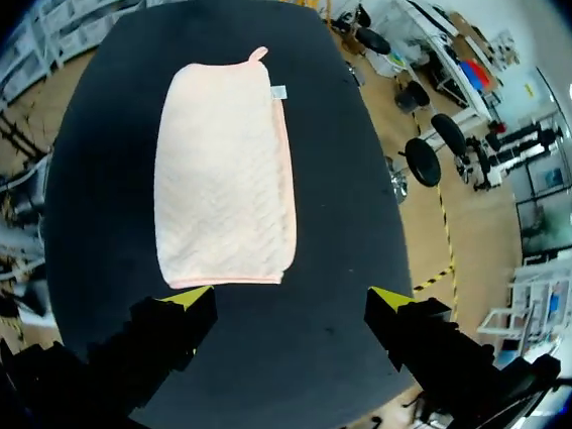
How far does the point at (300, 296) sit from the towel seen at (226, 172)?
204 mm
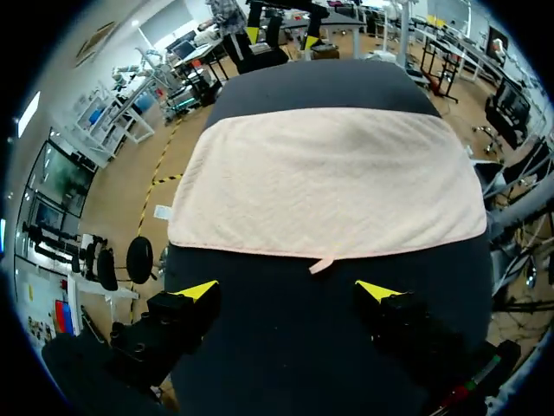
How far does the point at (143, 154) sit from the towel seen at (328, 178)?
2407 mm
